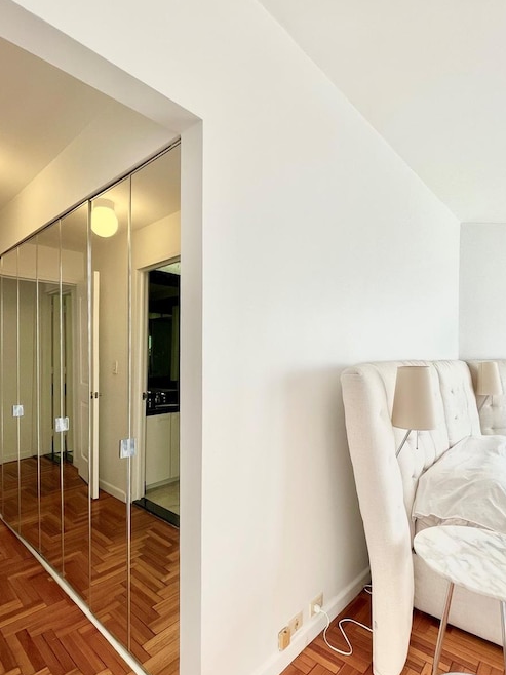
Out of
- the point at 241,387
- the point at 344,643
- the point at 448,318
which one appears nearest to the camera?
the point at 241,387

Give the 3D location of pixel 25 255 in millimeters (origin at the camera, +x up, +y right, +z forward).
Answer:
(559, -1609, 2594)

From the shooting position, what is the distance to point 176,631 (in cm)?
130

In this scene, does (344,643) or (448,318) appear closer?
(344,643)

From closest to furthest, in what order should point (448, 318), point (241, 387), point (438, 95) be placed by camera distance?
point (241, 387) < point (438, 95) < point (448, 318)

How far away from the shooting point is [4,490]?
2.81 metres

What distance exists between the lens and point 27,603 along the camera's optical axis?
5.89 feet

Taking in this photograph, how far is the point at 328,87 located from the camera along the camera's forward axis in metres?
1.88

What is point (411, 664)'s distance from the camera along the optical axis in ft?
4.95

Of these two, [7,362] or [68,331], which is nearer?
[68,331]

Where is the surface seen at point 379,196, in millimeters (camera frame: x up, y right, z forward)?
(792, 716, 2298)

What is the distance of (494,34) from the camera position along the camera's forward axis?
1659 millimetres

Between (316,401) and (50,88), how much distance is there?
186cm

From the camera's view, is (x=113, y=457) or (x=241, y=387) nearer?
(x=241, y=387)

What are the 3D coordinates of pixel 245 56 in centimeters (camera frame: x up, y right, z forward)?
(97, -3, 142)

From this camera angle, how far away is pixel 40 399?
236 centimetres

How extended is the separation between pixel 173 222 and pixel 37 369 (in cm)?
163

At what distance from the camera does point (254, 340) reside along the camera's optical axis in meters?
1.37

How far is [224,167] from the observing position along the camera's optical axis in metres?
1.30

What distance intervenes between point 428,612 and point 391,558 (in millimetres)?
680

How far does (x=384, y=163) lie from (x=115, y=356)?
191 centimetres

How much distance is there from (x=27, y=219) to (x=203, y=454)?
229 cm

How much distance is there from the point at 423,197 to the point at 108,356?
99.1 inches
